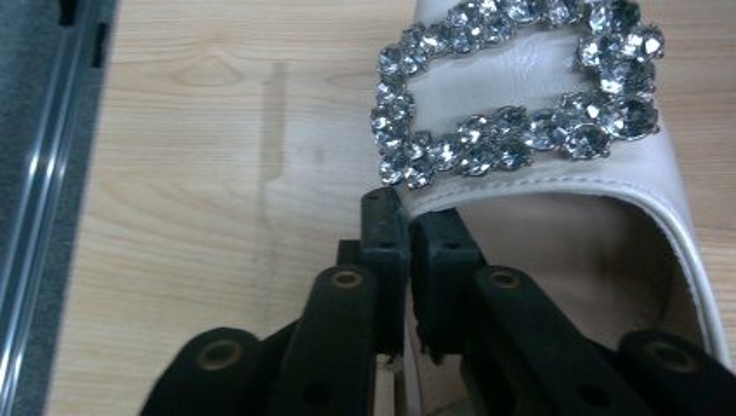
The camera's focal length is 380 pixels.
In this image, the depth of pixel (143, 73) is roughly 0.17 m.
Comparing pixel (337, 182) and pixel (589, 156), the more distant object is pixel (337, 182).
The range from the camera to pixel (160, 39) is 0.17 m.
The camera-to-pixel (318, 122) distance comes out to 0.16 m.
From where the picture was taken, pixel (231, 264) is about 0.15 m away.
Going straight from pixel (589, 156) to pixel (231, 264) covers 0.13 m.
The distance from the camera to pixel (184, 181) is 0.16 m.
